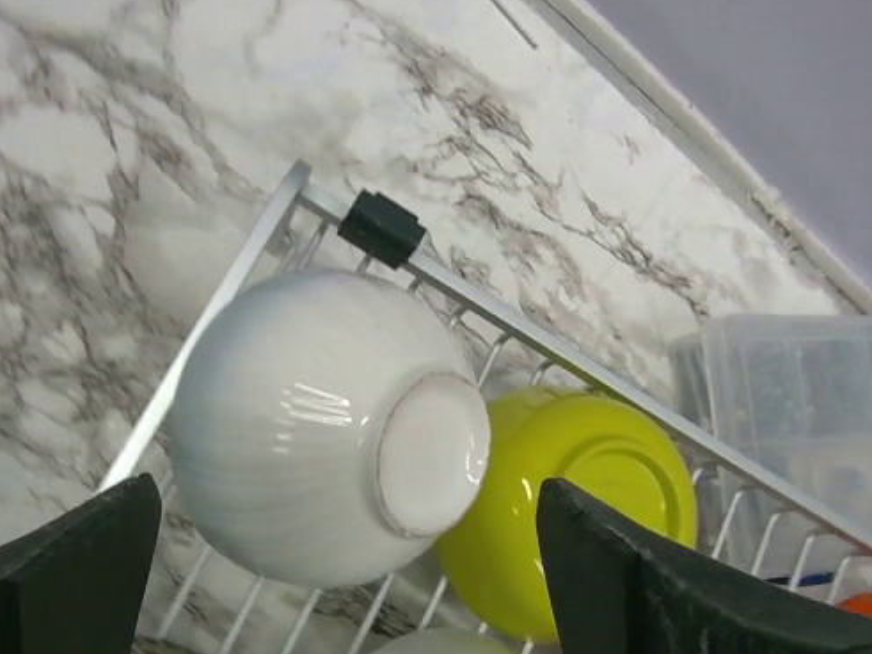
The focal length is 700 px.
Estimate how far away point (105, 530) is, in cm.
12.2
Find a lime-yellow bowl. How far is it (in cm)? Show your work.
Pixel: (592, 439)
Opposite edges: (447, 573), (660, 427)
Apparent size = √((660 - 447)² + (573 - 427)²) = 258 px
True size ≈ 10.4 cm
Depth = focal length × true size / apparent size = 700 × 10.4 / 258 = 28.2 cm
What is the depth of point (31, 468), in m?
0.302
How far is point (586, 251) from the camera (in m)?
0.392
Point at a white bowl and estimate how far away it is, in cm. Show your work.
Pixel: (327, 418)
Opposite edges: (177, 485), (470, 371)
Apparent size = √((470 - 177)² + (485 - 371)²) = 314 px
True size ≈ 10.3 cm
Depth = focal length × true size / apparent size = 700 × 10.3 / 314 = 23.0 cm
